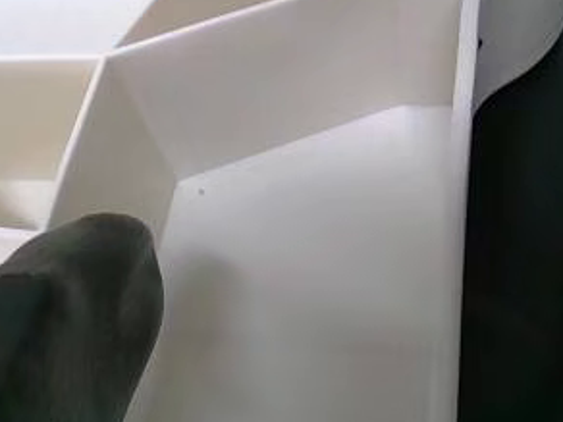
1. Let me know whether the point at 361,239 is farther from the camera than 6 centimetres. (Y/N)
Y
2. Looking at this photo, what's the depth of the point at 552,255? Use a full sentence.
Along the camera's viewing axis, the point at 552,255 is 11 centimetres out.
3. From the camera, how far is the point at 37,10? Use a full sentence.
Relative to the camera, the point at 37,10 sits at a depth of 17 centimetres.
